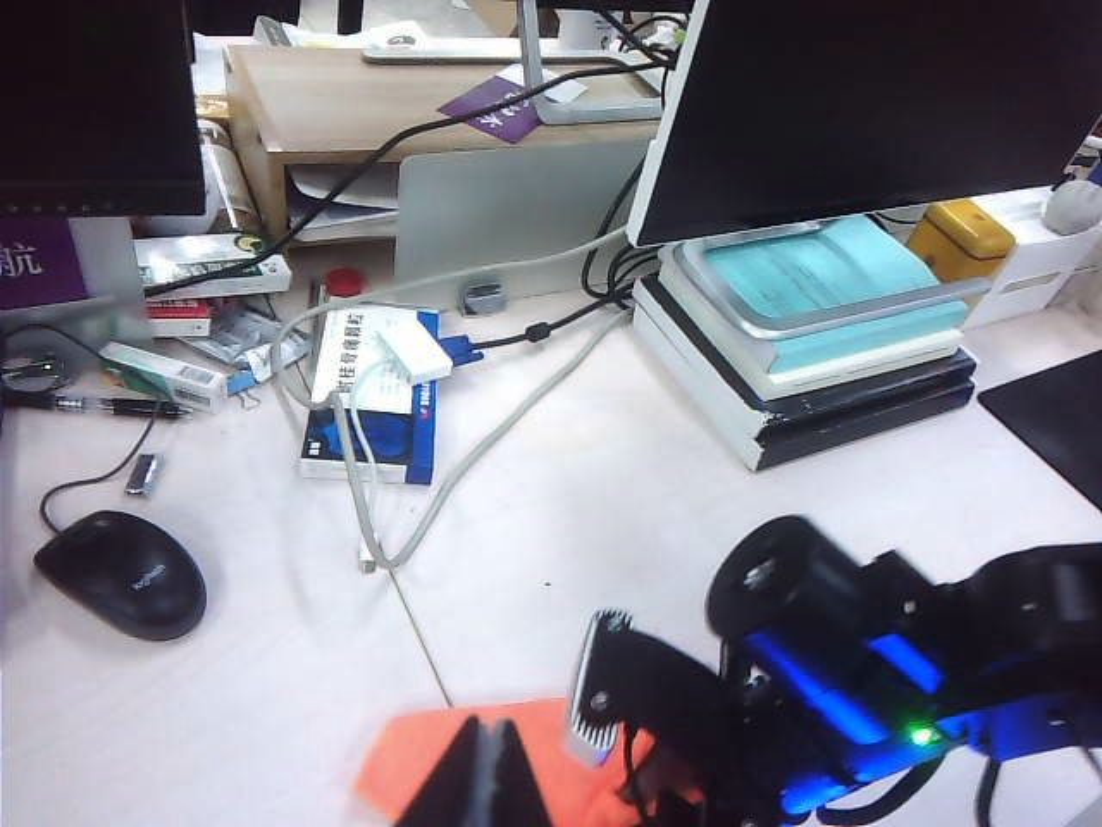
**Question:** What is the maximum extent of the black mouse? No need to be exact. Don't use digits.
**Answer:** Eleven centimetres.

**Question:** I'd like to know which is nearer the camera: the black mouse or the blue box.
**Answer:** The black mouse.

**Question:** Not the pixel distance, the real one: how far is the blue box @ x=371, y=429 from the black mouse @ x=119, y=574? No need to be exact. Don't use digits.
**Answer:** Twenty centimetres.

